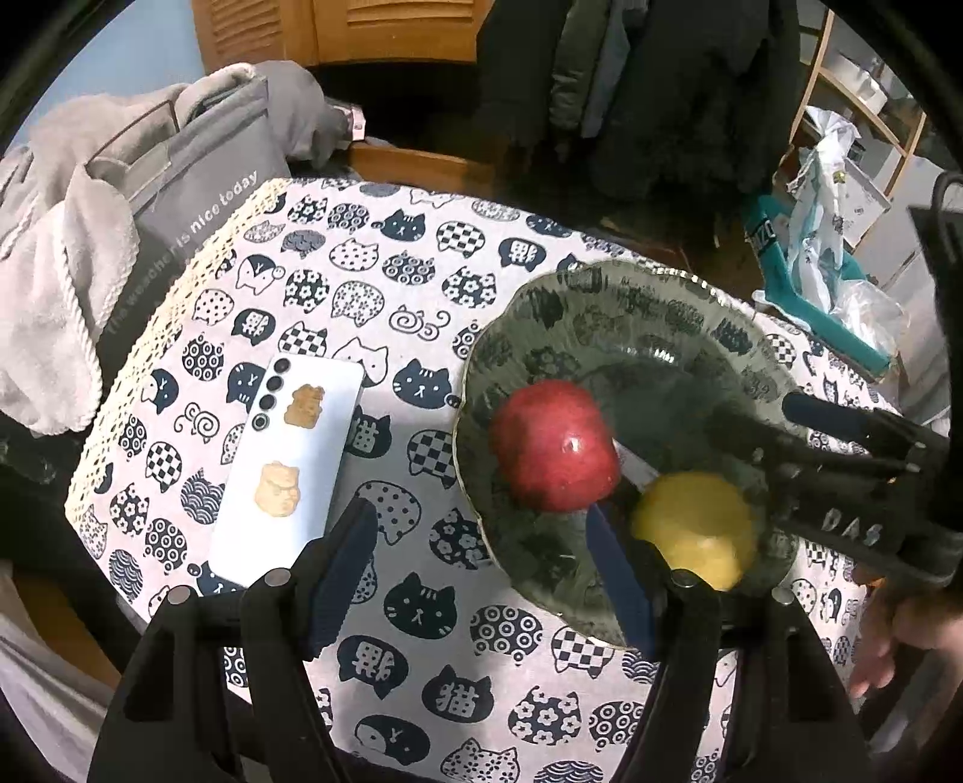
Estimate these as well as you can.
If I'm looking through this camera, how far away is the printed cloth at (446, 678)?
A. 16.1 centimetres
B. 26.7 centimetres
A. 16.1 centimetres
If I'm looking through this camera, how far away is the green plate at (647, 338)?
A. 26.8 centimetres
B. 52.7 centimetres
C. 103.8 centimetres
A. 26.8 centimetres
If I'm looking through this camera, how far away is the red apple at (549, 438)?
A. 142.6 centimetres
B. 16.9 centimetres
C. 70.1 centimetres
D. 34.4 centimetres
B. 16.9 centimetres
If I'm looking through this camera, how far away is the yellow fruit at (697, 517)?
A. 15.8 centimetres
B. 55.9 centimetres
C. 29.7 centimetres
A. 15.8 centimetres
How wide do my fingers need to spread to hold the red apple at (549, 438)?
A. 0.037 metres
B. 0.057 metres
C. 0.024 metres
B. 0.057 metres
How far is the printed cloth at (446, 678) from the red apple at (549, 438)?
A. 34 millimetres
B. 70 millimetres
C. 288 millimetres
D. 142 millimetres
D. 142 millimetres
